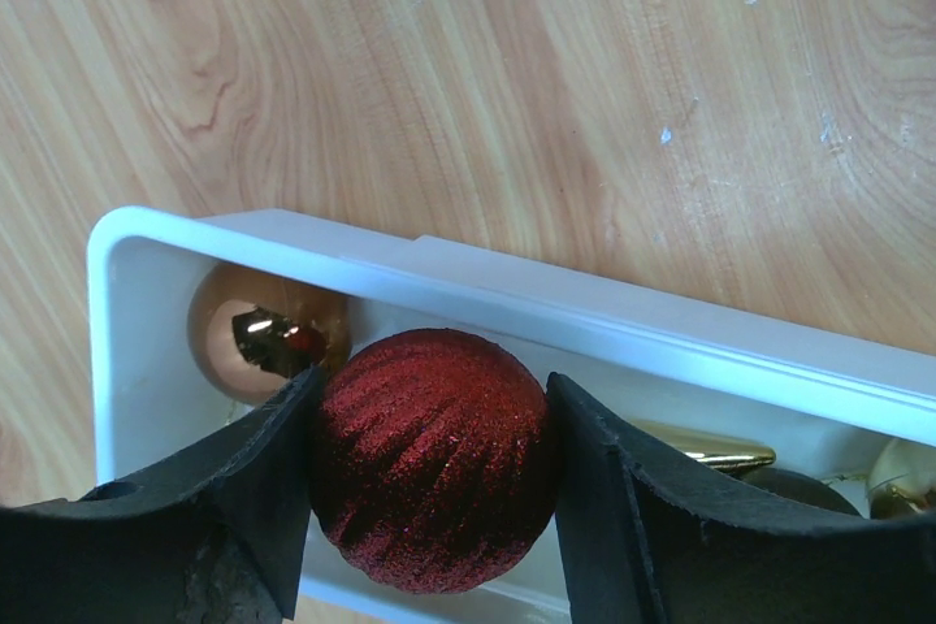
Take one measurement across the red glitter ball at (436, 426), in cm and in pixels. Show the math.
Actual size ≈ 5.3 cm
Edges: (436, 329), (436, 592)
Size in pixels = 592 - 329 = 263 px
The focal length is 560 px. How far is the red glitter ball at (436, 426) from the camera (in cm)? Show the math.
Depth = focal length × actual size / size in pixels = 560 × 5.3 / 263 = 11.3 cm
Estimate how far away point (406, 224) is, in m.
0.179
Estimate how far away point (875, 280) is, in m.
0.157
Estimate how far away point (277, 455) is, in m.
0.089
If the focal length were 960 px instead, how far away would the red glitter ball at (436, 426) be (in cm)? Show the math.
Depth = focal length × actual size / size in pixels = 960 × 5.3 / 263 = 19.3 cm
